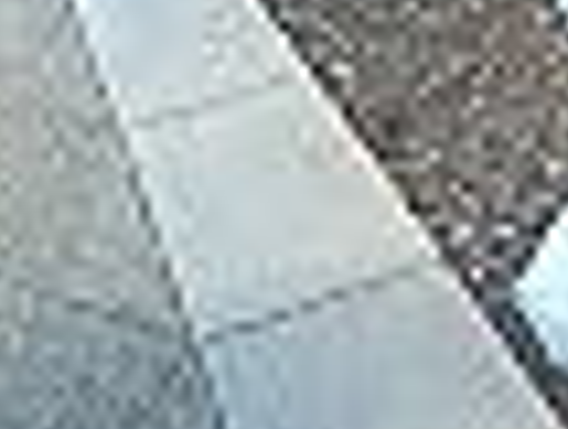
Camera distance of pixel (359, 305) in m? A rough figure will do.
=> 1.7
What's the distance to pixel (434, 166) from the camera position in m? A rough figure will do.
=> 1.9
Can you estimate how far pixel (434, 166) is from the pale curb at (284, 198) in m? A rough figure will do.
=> 0.3
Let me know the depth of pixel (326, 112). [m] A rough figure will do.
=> 2.0
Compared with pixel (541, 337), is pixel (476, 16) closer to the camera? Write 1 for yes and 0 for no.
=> 0
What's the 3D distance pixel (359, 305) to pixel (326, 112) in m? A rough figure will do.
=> 0.5
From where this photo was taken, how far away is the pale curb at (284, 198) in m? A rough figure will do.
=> 1.9
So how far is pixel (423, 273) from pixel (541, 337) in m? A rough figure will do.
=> 0.2
